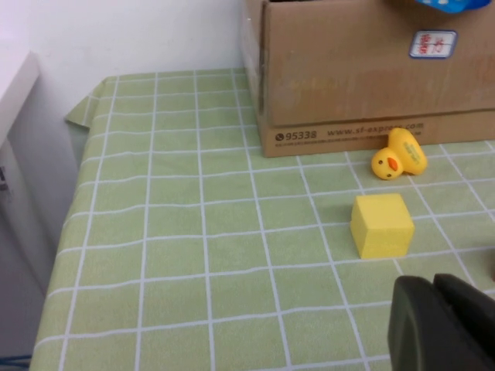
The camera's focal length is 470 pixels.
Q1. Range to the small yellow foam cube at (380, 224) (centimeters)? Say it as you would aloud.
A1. thirty-five centimetres

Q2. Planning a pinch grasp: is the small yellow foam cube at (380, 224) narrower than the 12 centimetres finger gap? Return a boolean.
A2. true

